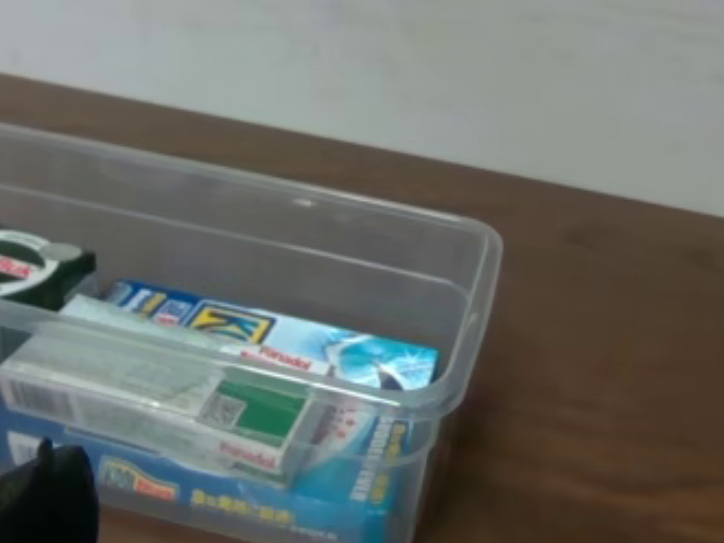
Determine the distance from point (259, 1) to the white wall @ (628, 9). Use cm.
30.0 cm

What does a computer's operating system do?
It manages the computer's hardware and lets other programs run on it.

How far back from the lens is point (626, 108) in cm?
54.7 cm

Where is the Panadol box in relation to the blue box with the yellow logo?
On top of the blue box

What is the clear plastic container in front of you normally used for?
It is normally used for storing and organizing small items.

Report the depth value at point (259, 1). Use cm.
59.8 cm

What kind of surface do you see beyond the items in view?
It is a dark brown, wood-like surface with a pale wall behind it.

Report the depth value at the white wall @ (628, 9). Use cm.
50.8 cm

